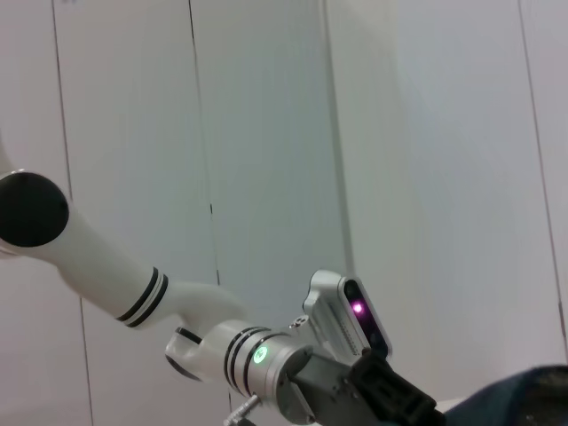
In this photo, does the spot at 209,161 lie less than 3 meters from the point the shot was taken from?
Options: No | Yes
Yes
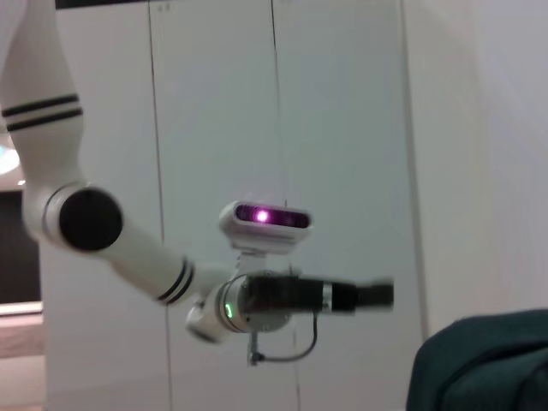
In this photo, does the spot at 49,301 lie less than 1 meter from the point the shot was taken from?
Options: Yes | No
No
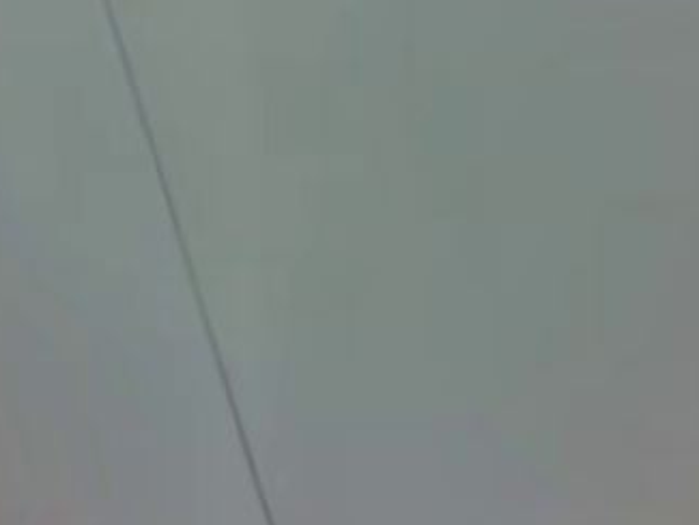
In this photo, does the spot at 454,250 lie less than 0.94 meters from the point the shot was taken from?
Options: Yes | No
Yes
